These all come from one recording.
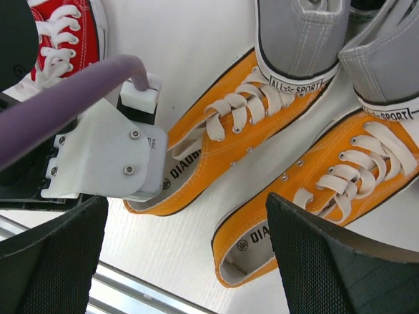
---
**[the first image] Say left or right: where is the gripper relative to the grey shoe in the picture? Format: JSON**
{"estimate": "left"}

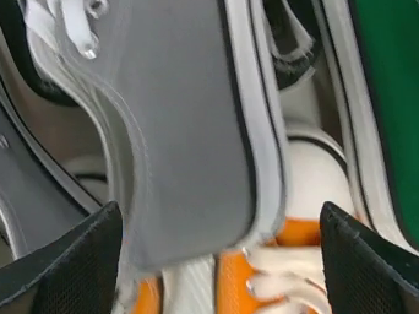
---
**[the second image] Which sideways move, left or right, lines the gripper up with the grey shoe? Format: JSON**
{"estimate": "left"}

